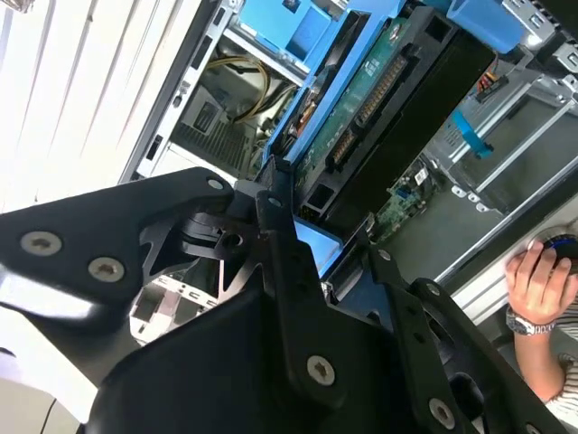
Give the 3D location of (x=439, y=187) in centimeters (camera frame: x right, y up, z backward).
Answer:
(19.2, 3.5, -45.0)

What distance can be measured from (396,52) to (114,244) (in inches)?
3.77

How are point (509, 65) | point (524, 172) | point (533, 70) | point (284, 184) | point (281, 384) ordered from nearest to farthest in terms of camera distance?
1. point (281, 384)
2. point (284, 184)
3. point (533, 70)
4. point (509, 65)
5. point (524, 172)

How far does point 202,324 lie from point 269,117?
16.39 inches

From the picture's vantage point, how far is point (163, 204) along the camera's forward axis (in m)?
0.09

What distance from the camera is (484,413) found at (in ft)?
0.28

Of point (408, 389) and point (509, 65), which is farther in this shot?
point (509, 65)

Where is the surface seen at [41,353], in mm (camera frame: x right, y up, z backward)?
(-44, -25, -63)

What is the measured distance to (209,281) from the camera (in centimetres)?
41.8

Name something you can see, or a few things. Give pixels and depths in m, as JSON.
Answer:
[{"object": "green circuit board", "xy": [368, 72], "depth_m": 0.123}]

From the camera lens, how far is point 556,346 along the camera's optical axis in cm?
84.0

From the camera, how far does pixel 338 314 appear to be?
0.09 metres

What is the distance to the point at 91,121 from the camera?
1.556 ft

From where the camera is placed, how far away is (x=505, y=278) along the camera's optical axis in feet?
2.02

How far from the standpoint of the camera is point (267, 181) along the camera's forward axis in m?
0.15

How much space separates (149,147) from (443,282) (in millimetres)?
329

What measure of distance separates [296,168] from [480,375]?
3.99 inches

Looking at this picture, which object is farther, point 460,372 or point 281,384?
point 460,372
